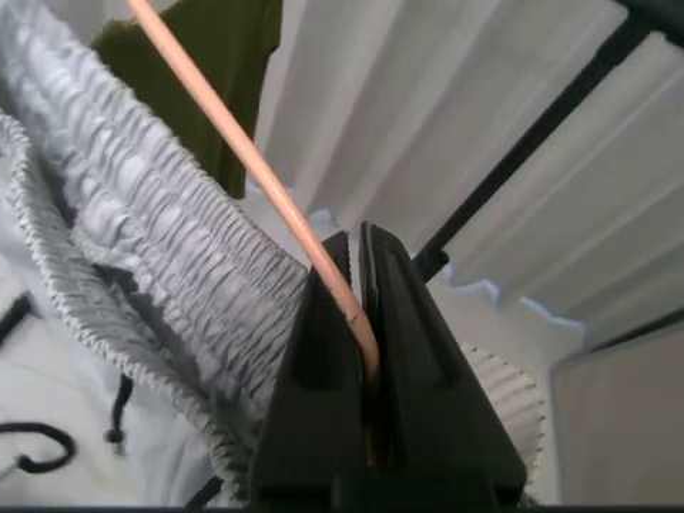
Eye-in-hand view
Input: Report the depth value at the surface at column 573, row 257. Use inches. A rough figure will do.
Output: 58 in, roughly.
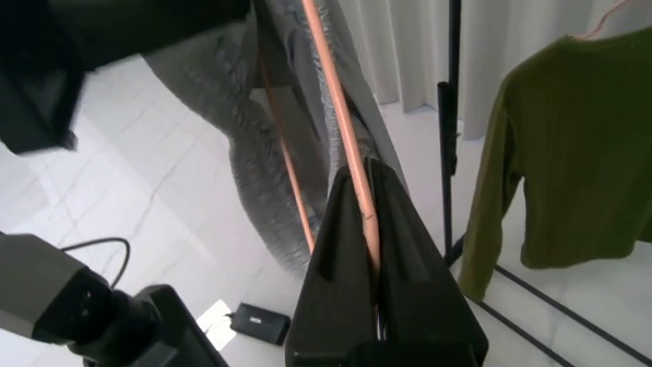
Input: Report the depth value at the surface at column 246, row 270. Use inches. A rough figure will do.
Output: 55 in, roughly.
